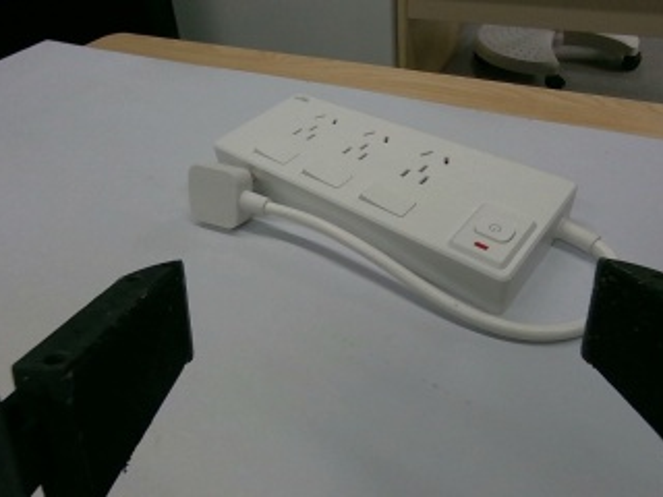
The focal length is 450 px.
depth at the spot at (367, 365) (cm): 20
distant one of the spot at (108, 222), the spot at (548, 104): spot at (548, 104)
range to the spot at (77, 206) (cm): 31
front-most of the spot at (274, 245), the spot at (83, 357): spot at (83, 357)
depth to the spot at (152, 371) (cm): 8
